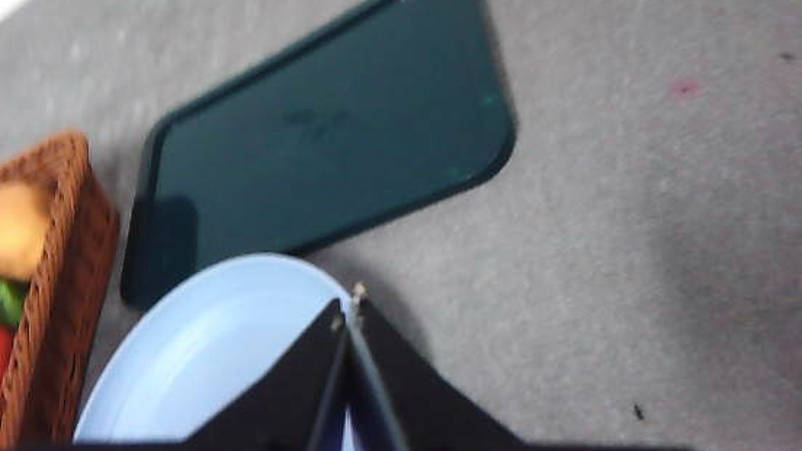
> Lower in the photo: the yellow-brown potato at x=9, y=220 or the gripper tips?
In the photo, the gripper tips appear lower than the yellow-brown potato at x=9, y=220.
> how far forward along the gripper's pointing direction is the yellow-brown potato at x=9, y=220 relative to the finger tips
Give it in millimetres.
About 295 millimetres, forward only.
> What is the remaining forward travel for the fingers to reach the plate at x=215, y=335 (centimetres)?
20 centimetres in the pointing direction.
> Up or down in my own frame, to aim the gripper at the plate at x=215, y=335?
Go down.
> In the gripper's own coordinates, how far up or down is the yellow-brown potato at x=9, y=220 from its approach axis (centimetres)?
Move 11 centimetres down.
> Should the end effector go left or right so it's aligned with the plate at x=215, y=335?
The plate at x=215, y=335? left.
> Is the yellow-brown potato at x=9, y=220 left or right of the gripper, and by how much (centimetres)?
Roughly 22 centimetres to the left.
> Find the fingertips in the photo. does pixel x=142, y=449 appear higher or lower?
Pixel x=142, y=449 is lower in the photo.
